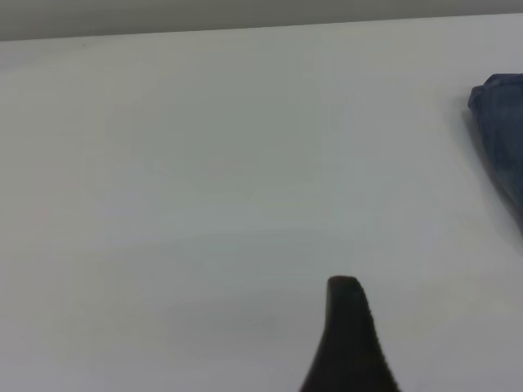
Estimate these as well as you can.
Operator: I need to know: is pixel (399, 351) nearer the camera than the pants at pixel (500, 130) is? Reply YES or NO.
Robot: YES.
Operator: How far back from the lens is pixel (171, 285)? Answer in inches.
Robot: The z-distance from the camera to pixel (171, 285) is 18.7 inches.
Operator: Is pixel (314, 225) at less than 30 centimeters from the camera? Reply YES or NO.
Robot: NO.
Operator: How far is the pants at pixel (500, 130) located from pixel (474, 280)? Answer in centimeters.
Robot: distance from the pants at pixel (500, 130) to pixel (474, 280) is roughly 18.6 centimeters
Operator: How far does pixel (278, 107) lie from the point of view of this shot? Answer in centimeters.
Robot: Relative to the camera, pixel (278, 107) sits at a depth of 61.5 centimeters.
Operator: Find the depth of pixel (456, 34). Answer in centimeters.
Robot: Pixel (456, 34) lies at roughly 69.1 centimeters from the camera.
